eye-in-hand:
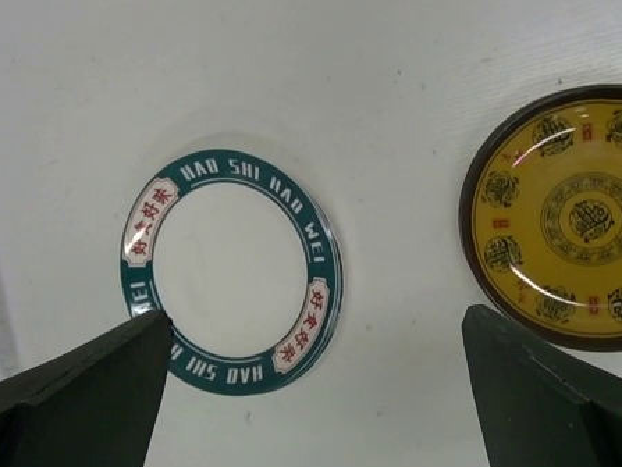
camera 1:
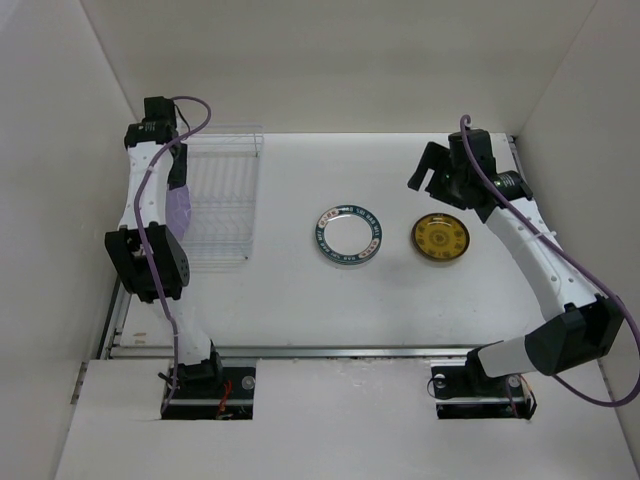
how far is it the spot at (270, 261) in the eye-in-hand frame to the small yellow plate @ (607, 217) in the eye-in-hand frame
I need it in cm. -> 22.1
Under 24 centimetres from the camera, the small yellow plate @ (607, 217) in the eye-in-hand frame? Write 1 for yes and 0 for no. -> 0
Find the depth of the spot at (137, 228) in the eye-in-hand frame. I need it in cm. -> 42.8
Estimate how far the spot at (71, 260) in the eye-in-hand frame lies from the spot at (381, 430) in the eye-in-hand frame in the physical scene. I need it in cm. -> 30.4
